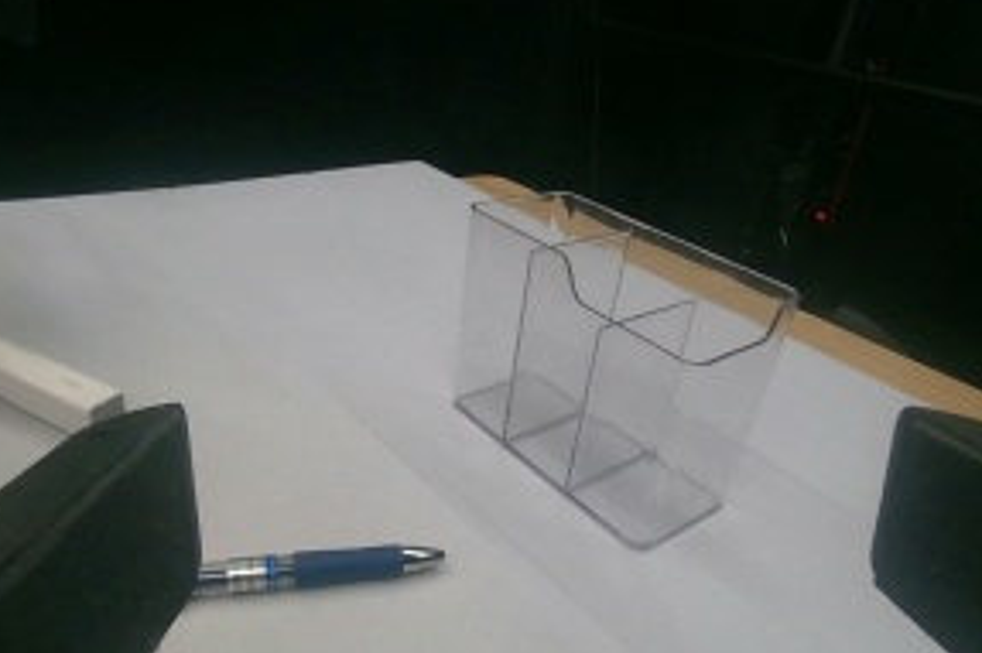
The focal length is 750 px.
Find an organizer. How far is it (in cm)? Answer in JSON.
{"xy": [617, 370], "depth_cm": 26.9}
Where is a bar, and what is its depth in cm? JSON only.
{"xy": [32, 377], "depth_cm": 31.6}
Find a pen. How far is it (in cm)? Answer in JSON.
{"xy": [316, 569], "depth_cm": 25.4}
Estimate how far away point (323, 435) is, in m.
0.338
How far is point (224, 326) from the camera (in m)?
0.418
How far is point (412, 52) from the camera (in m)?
1.208
